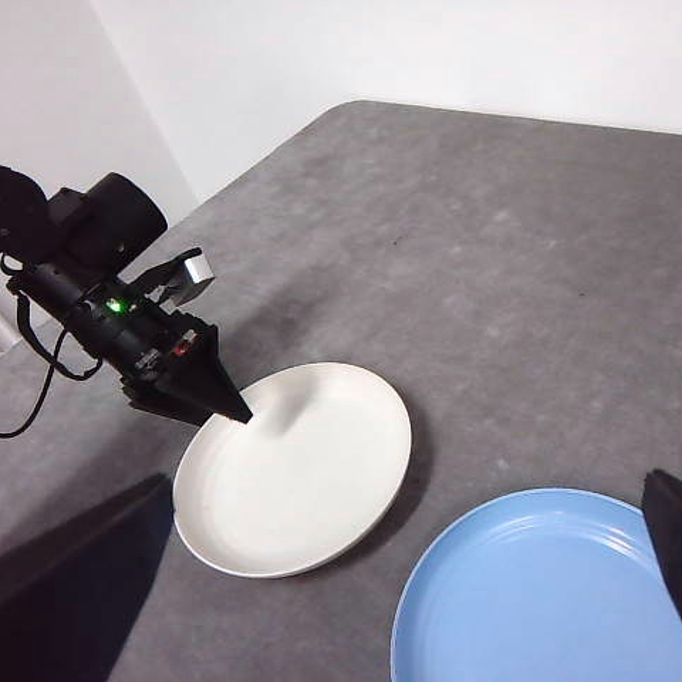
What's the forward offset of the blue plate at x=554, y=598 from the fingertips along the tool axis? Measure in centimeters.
The forward offset of the blue plate at x=554, y=598 from the gripper's fingertips along the gripper's axis is 22cm.
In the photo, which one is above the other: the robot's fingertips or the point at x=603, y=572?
The robot's fingertips appear above the point at x=603, y=572 in the photo.
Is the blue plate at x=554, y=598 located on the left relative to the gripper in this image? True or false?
False.
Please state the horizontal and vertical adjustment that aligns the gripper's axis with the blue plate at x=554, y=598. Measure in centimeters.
To center the blue plate at x=554, y=598 on the tool axis, the gripper moves 9cm to the right and 23cm down.
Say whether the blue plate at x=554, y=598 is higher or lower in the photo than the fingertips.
In the photo, the blue plate at x=554, y=598 appears lower than the fingertips.
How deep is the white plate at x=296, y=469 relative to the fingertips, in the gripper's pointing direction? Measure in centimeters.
To be level with the white plate at x=296, y=469, the gripper must still advance 35cm.
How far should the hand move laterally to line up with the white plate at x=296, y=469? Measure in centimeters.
Lining my fingers up with the white plate at x=296, y=469 takes a sideways move of 9cm to the left.
